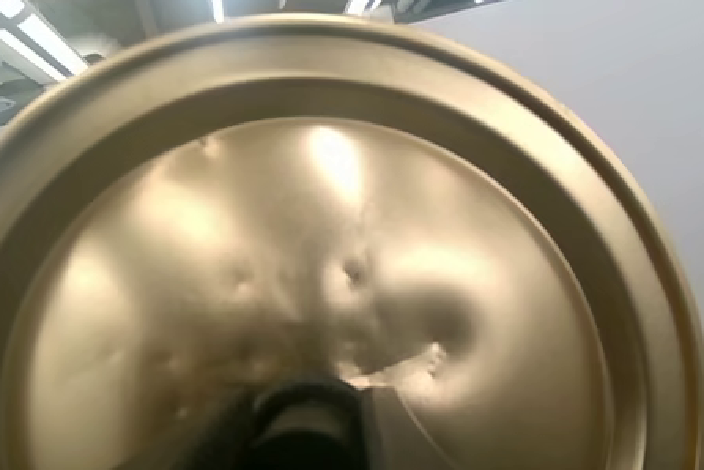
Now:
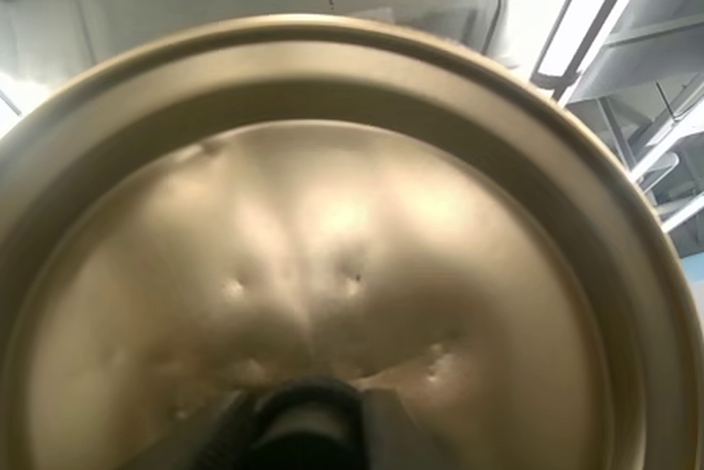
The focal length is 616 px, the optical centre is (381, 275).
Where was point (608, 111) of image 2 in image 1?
out of view
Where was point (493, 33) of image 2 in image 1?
out of view
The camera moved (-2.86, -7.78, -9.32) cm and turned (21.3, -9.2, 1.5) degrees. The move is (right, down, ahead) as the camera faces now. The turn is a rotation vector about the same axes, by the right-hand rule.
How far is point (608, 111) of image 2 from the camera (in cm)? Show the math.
In image 1: out of view, so can't triangulate
Depth ≈ 466.9 cm
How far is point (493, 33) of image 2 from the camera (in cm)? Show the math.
In image 1: out of view, so can't triangulate
Depth ≈ 226.5 cm
